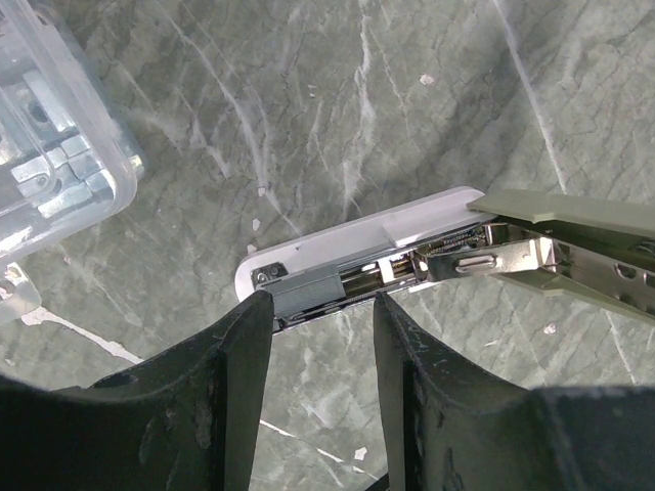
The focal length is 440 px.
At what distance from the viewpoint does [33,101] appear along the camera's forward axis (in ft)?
0.47

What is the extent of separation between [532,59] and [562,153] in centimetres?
4.0

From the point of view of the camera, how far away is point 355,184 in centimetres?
17.4

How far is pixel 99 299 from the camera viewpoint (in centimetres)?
17.9

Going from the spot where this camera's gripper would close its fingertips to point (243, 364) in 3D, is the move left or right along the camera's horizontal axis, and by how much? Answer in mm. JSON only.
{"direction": "left", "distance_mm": 17}

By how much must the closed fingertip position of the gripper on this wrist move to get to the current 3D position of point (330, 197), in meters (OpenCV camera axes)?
(0.003, -0.037, 0.025)

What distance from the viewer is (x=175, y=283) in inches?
7.09

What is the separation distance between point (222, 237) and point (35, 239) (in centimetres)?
6.3

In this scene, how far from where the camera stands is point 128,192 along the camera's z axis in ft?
0.43

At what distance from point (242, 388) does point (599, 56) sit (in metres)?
0.17

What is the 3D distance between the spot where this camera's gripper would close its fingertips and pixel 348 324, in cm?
5.0

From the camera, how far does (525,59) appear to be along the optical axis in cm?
16.4

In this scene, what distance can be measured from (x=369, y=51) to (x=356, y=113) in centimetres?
2.2

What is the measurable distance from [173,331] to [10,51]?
4.52 inches

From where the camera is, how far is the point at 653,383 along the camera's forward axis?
0.23 meters

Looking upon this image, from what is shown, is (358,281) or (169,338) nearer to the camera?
(358,281)

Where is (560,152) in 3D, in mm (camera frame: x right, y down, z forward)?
(95, -38, 178)

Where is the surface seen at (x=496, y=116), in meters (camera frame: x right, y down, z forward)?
(0.066, -0.050, 0.170)

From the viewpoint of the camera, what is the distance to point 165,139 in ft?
0.53

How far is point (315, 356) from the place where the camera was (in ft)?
0.65

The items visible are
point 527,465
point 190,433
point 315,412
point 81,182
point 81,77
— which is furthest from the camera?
point 315,412

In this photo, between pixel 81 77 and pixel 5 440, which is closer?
pixel 5 440

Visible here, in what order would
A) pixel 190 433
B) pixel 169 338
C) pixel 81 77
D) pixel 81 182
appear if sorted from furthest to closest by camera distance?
pixel 169 338 → pixel 81 182 → pixel 81 77 → pixel 190 433

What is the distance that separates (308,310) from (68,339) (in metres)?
0.10

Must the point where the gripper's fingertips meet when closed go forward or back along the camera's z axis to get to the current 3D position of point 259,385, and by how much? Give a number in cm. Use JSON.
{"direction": "back", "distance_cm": 2.9}

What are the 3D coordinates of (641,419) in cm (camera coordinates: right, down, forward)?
(2.3, 1.3, 3.2)

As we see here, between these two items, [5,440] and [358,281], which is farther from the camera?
[358,281]
